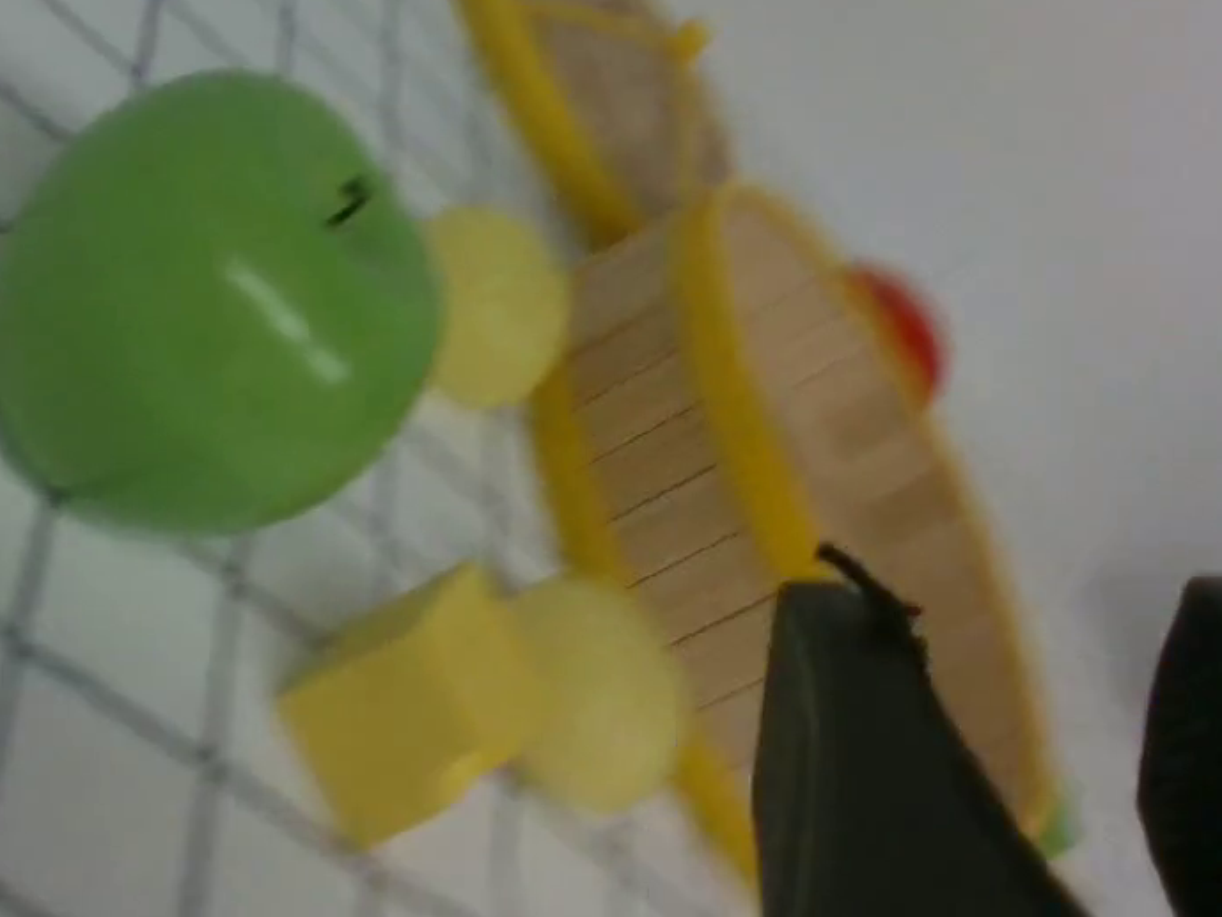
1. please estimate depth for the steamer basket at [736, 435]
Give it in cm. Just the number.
43.1
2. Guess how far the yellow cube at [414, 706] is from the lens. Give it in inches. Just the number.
11.9
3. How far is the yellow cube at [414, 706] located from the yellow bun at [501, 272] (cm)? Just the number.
14.3
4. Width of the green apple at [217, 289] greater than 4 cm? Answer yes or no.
yes
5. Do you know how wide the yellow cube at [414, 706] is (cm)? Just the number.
4.6
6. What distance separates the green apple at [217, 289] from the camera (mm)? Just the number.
251
